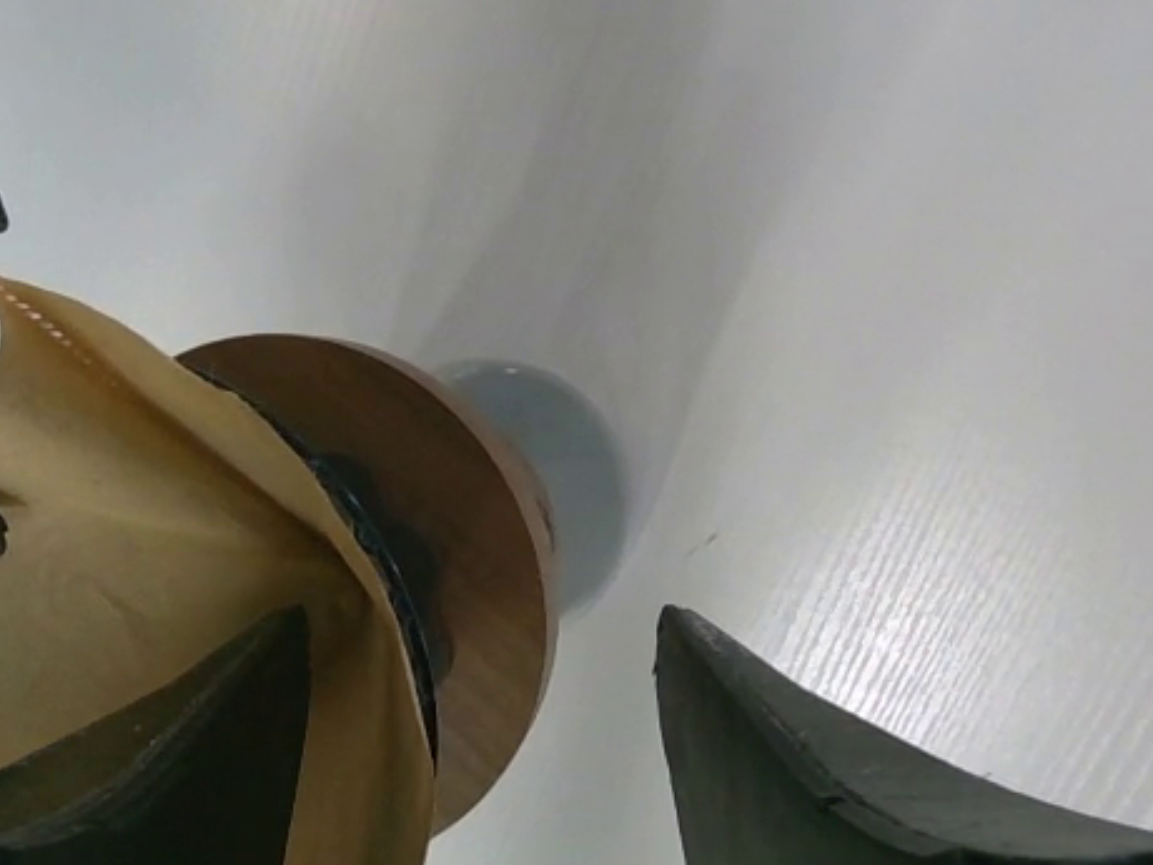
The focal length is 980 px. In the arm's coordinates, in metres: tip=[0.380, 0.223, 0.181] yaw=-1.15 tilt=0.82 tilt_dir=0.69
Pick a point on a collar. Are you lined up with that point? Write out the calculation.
Collar: at (464, 560)
Spot straight below the gripper: (507, 609)
Offset right in the image ≈ -0.007 m
Offset up in the image ≈ 0.009 m
Image right, in the arm's axes = (cos(yaw), sin(yaw)) = (cos(-1.15), sin(-1.15)) = (0.408, -0.913)
Image up, in the arm's axes = (-sin(yaw), cos(yaw)) = (0.913, 0.408)
Move = offset right × image right + offset up × image up = -0.007 × (0.408, -0.913) + 0.009 × (0.913, 0.408) = (0.005, 0.010) m
New position = tip + move = (0.380, 0.223) + (0.005, 0.010) = (0.385, 0.233) m
Length of the move = √(0.005² + 0.010²) = 0.011 m
Lined up (within 0.02 m)? 0.011 < 0.02, so yes
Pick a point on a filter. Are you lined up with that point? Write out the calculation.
Filter: at (3, 587)
Spot straight below the gripper: (507, 609)
Offset right in the image ≈ -0.058 m
Offset up in the image ≈ 0.010 m
Image right, in the arm's axes = (cos(yaw), sin(yaw)) = (cos(-1.15), sin(-1.15)) = (0.408, -0.913)
Image up, in the arm's axes = (-sin(yaw), cos(yaw)) = (0.913, 0.408)
Move = offset right × image right + offset up × image up = -0.058 × (0.408, -0.913) + 0.010 × (0.913, 0.408) = (-0.015, 0.057) m
New position = tip + move = (0.380, 0.223) + (-0.015, 0.057) = (0.365, 0.280) m
Length of the move = √((-0.015)² + 0.057²) = 0.059 m
Lined up (within 0.02 m)? 0.059 ≥ 0.02, so no
